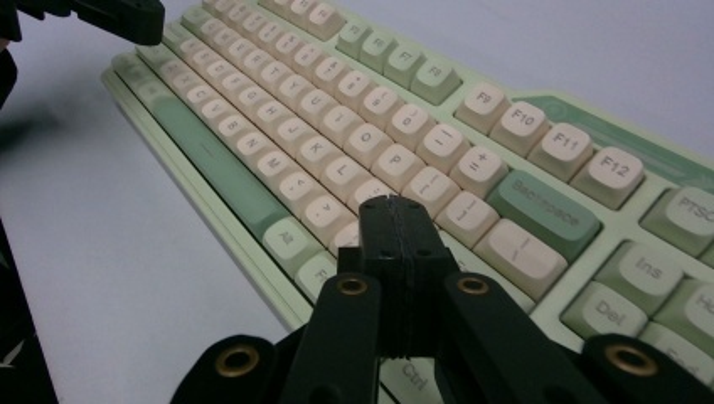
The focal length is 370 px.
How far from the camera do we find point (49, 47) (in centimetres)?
32.2

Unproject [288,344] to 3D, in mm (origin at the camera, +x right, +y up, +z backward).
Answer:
(-12, -26, -67)

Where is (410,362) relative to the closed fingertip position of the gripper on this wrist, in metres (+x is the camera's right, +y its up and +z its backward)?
(0.008, -0.042, -0.002)

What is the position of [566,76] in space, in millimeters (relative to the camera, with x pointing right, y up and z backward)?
(120, 72, -207)

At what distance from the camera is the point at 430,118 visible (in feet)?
0.53

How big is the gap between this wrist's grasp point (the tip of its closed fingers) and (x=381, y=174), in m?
0.05

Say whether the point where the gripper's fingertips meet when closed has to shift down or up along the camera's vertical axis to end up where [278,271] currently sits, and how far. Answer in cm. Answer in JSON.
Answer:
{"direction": "down", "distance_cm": 2.0}

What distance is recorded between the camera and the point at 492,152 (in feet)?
0.48

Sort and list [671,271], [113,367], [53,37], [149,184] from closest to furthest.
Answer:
[671,271], [113,367], [149,184], [53,37]

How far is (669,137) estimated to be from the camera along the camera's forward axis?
17.5 centimetres

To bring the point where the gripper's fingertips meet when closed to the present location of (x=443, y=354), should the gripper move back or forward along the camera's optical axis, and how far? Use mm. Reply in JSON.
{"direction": "back", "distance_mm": 41}

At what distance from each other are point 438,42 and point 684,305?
0.641 feet

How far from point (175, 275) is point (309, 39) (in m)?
0.15

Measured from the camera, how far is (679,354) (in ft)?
0.34

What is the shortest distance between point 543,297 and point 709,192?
0.204ft

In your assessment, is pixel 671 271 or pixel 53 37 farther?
pixel 53 37

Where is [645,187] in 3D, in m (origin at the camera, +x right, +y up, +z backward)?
(0.107, 0.006, -0.133)

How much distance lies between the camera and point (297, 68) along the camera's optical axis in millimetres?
202

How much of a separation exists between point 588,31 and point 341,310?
0.25 m

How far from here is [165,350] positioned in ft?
0.53

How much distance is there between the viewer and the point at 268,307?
16.4cm

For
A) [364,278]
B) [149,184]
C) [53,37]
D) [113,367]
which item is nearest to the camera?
[364,278]

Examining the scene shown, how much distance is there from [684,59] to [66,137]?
38.7 cm

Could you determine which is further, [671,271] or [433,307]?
[671,271]

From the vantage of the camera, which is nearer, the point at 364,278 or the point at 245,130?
the point at 364,278

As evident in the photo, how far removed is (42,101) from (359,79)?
0.26 metres

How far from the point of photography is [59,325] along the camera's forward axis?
0.581 ft
